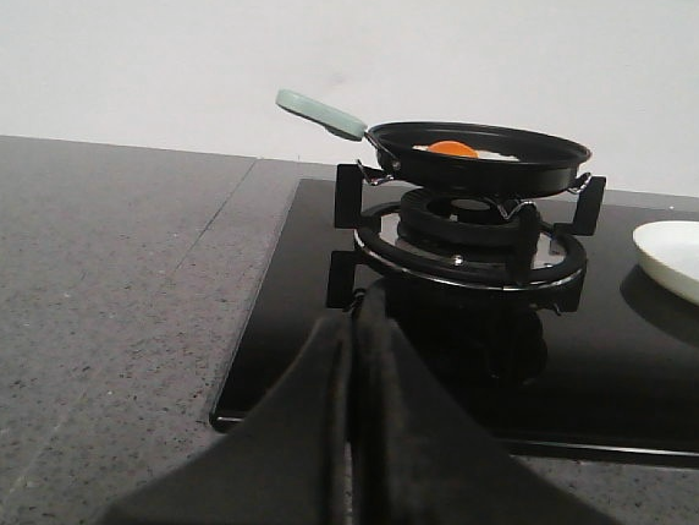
Which lies at a shorter distance from the camera: the spot at 423,136 or the spot at 533,236? Tell me briefly. Answer: The spot at 533,236, by the look of it.
What's the distance to the spot at 413,419 from the camera position, in cm? Tell me briefly. Answer: 8.1 cm or so.
How much is the distance from the spot at 638,189 to the spot at 423,136, in cm? Tell me briefly. Answer: 37.8 cm or so.
In this picture, how far from the camera is the spot at 295,21, in cm? Tell me briefly. Answer: 66.3 cm or so.
Distance, the spot at 353,222 to the spot at 295,21, in cm? Tell me briefly. Answer: Approximately 32.6 cm.
Checking: how far is the spot at 353,222 from my camera right now, in cm? Tell me briefly. Answer: The camera is 45.3 cm from the spot at 353,222.
For this image, determine the depth of the spot at 488,50. Give it in cm. Tell me briefly. Answer: Looks like 67.5 cm.
Give me the direct distance from the spot at 413,419 to the spot at 488,50. Give it in cm. Tell me briefly. Answer: Around 66.7 cm.
